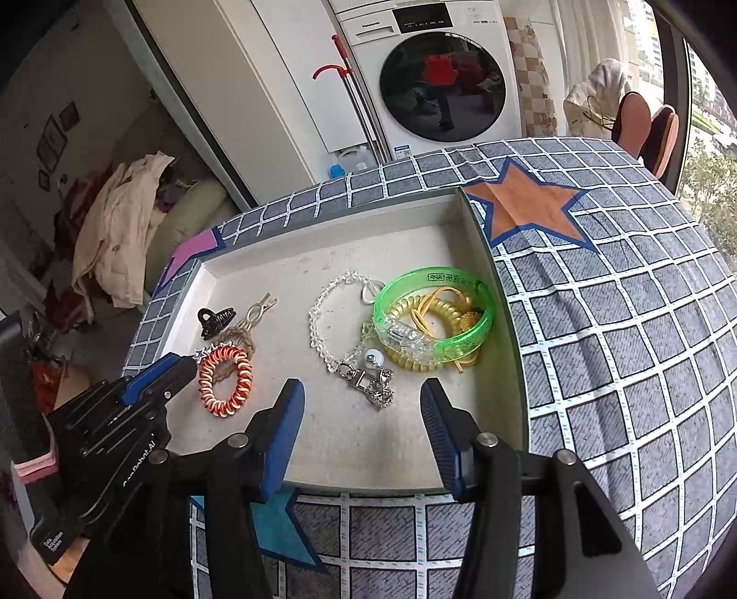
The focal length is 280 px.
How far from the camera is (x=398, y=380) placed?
0.168 meters

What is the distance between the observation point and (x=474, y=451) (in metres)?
0.071

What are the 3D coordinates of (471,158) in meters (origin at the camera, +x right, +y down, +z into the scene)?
(0.132, -0.187, 0.283)

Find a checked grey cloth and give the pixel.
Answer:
(599, 322)

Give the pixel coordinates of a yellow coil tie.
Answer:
(442, 314)

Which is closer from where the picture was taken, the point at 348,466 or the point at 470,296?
the point at 348,466

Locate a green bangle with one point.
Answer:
[432,343]

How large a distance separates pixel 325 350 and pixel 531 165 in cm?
29.4

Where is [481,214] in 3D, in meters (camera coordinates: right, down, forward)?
(0.108, -0.090, 0.226)

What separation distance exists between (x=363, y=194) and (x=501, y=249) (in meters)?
0.175

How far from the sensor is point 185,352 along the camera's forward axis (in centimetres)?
25.4

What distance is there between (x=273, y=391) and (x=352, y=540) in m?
0.116

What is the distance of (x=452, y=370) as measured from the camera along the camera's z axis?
160mm

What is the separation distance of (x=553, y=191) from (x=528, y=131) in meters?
1.105

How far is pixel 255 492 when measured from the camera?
0.062 meters

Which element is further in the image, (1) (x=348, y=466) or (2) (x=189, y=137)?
(2) (x=189, y=137)

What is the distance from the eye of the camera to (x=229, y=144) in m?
0.789

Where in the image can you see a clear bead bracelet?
(314, 314)

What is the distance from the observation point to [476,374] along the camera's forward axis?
0.153 meters

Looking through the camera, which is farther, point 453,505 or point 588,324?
point 588,324

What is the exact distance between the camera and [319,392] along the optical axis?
0.180 m
